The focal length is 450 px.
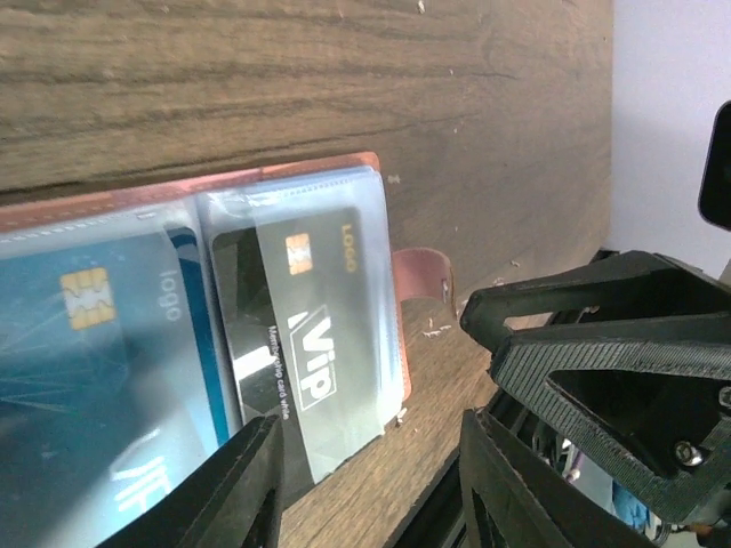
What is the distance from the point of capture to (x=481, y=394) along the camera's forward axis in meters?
0.28

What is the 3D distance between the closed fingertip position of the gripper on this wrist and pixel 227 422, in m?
0.04

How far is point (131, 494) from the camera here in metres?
0.10

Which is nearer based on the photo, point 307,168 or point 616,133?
point 307,168

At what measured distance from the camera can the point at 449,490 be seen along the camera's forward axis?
0.26 meters

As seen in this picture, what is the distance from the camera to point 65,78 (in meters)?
0.09

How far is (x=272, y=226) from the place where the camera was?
0.402ft

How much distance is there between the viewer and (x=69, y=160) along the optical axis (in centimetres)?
9.2

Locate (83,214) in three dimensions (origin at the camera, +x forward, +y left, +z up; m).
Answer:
(0.089, 0.058, 0.013)

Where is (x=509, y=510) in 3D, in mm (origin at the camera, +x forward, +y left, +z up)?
(70, -22, -37)

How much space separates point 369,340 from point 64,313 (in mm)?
98

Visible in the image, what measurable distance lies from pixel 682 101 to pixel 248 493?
0.65m

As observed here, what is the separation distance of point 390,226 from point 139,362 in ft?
0.38

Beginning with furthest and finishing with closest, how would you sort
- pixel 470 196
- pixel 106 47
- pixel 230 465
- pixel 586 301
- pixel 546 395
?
pixel 470 196
pixel 586 301
pixel 546 395
pixel 106 47
pixel 230 465

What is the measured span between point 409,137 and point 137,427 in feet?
0.49

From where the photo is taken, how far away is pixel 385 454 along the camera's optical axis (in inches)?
7.76

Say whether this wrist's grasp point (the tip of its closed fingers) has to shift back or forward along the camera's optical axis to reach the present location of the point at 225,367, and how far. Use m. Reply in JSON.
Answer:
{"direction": "forward", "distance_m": 0.020}

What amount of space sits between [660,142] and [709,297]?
0.51 metres

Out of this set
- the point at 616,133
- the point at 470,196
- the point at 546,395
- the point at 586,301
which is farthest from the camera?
the point at 616,133

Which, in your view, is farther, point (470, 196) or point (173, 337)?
point (470, 196)

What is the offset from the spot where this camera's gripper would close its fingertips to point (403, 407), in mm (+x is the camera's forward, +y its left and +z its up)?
(112, -15, -25)

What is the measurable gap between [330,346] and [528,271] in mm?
230

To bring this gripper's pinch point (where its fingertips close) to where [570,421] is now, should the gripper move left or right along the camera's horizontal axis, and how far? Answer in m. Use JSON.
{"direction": "right", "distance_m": 0.059}

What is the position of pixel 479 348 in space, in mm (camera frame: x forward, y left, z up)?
(271, -66, -43)

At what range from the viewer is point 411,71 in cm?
19.0

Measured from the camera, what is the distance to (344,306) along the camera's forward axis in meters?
0.15

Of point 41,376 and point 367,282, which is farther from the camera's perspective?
point 367,282
